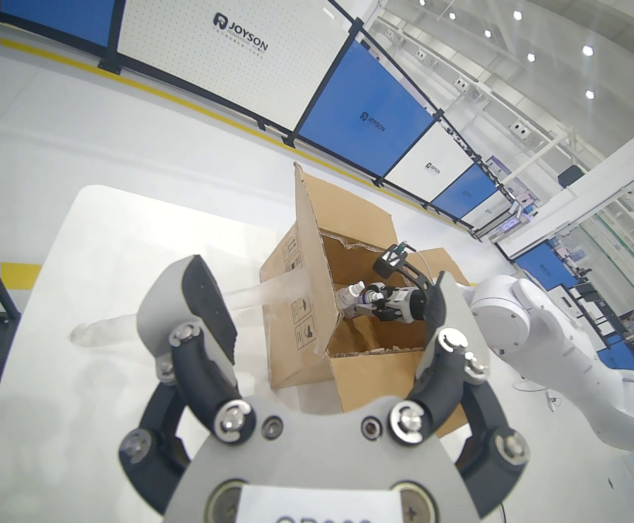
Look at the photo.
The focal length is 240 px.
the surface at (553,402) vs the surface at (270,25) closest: surface at (270,25)
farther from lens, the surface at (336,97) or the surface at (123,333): surface at (336,97)
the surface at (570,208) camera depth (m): 3.9
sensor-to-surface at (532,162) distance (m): 4.3
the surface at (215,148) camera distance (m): 1.7
